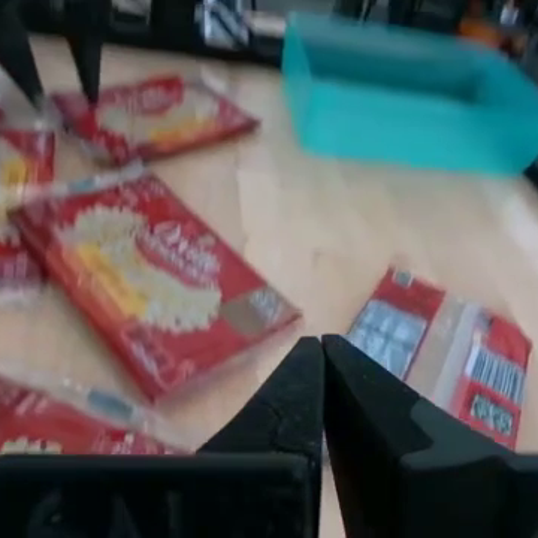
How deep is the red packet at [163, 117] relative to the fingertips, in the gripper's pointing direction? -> approximately 13.2 in
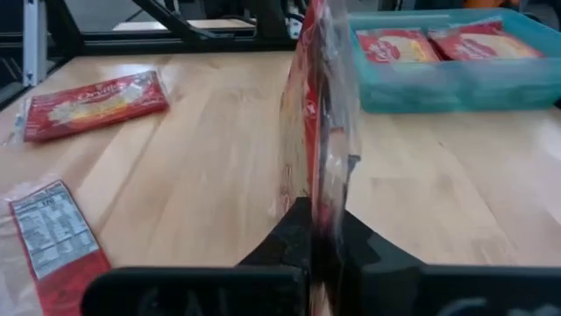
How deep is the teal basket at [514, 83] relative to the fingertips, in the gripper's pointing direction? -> approximately 8.6 in
